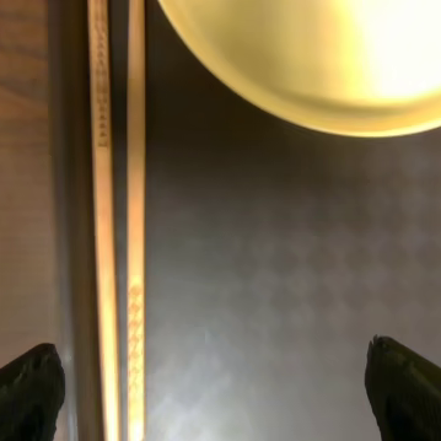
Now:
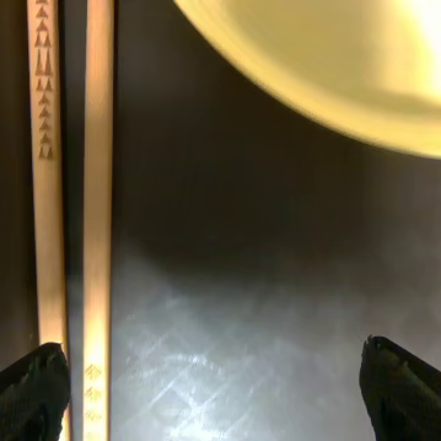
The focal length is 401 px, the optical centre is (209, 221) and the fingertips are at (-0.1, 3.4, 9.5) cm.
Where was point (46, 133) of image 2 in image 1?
[102, 122]
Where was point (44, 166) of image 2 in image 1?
[101, 151]
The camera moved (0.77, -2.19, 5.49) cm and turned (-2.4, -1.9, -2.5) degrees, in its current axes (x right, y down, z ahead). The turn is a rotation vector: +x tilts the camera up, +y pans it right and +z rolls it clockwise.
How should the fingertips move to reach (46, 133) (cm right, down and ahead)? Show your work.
In image 1: (102, 122)
Lens distortion: small
Without the rotation = (102, 122) rotated by (2.4, 1.9, 2.5) degrees = (120, 101)
Disparity in x = 120 - 46 = 74 px
Pixels from centre = 120 - 209 = -89 px
Depth = (focal length * move right - pixels from centre * move ahead) / disparity = (401 * 0.77 - (-89) * 5.49) / 74 = (308.77 - (-488.61)) / 74 = 797.38 / 74 = 10.8 cm
Right of the camera = (x - centre x) * depth / focal length = (46 - 209) * 10.8 / 401 = -4.4 cm
Down from the camera = (y - centre y) * depth / focal length = (133 - 221) * 10.8 / 401 = -2.4 cm
From the fingertips = (right, down, depth) - fingertips = (-4.4, -2.4, 10.8) - (-0.1, 3.4, 9.5) = (-4.3, -5.8, 1.3) cm
Would the fingertips close on that exact spot? no
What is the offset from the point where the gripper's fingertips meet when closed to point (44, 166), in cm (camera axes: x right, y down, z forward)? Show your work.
In image 1: (101, 151)
Lens distortion: small
Without the rotation = (101, 151) rotated by (2.4, 1.9, 2.5) degrees = (118, 130)
Disparity in x = 118 - 44 = 74 px
Pixels from centre = 118 - 209 = -91 px
Depth = (focal length * move right - pixels from centre * move ahead) / disparity = (401 * 0.77 - (-91) * 5.49) / 74 = (308.77 - (-499.59)) / 74 = 808.36 / 74 = 10.9 cm
Right of the camera = (x - centre x) * depth / focal length = (44 - 209) * 10.9 / 401 = -4.5 cm
Down from the camera = (y - centre y) * depth / focal length = (166 - 221) * 10.9 / 401 = -1.5 cm
From the fingertips = (right, down, depth) - fingertips = (-4.5, -1.5, 10.9) - (-0.1, 3.4, 9.5) = (-4.4, -4.9, 1.4) cm
Would the fingertips close on that exact spot? no
